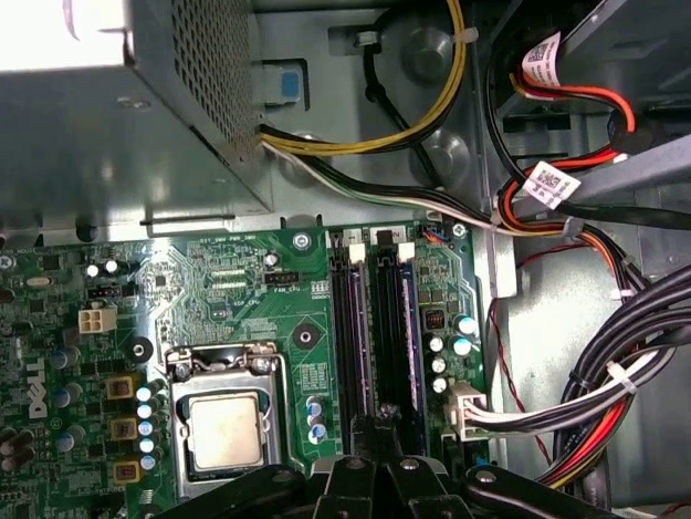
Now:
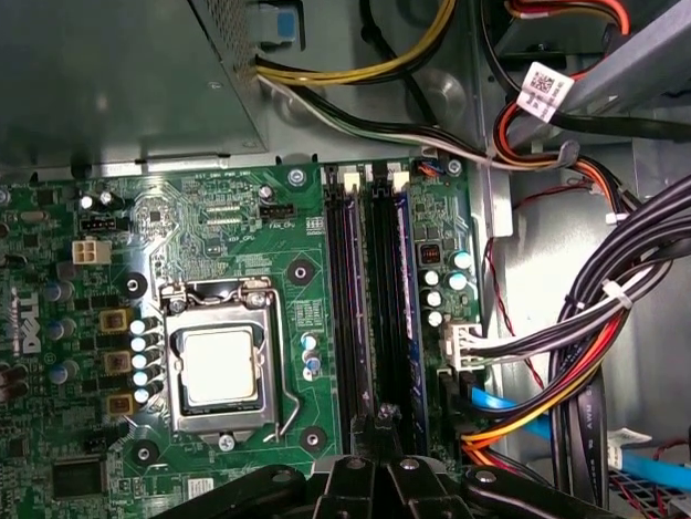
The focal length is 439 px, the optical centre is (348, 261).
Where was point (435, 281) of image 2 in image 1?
[439, 348]
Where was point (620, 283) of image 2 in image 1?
[625, 366]
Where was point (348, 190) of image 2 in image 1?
[354, 262]
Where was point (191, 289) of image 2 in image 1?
[197, 354]
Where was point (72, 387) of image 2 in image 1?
[78, 452]
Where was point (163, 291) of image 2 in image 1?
[168, 357]
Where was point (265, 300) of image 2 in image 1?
[271, 365]
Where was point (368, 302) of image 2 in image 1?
[373, 365]
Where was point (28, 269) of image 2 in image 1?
[34, 334]
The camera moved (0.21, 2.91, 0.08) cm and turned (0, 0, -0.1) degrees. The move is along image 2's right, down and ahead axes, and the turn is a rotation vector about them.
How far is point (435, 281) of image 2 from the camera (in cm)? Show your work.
Match in image 1: (439, 348)
Lens distortion: small
Without the rotation = (439, 348) rotated by (0, 0, 0.1) degrees = (439, 348)
Parallax in y = 348 - 281 = 67 px
Pixels from centre = 348 - 261 = 87 px
Depth = (focal length * move down - pixels from centre * move ahead) / parallax = (439 * 2.91 - 87 * 0.08) / 67 = (1277.49 - 6.96) / 67 = 1270.53 / 67 = 19.0 cm
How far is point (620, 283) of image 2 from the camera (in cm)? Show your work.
Match in image 1: (625, 366)
Lens distortion: small
Without the rotation = (625, 366) rotated by (0, 0, 0.1) degrees = (625, 366)
Parallax in y = 366 - 283 = 83 px
Pixels from centre = 366 - 261 = 105 px
Depth = (focal length * move down - pixels from centre * move ahead) / parallax = (439 * 2.91 - 105 * 0.08) / 83 = (1277.49 - 8.4) / 83 = 1269.09 / 83 = 15.3 cm
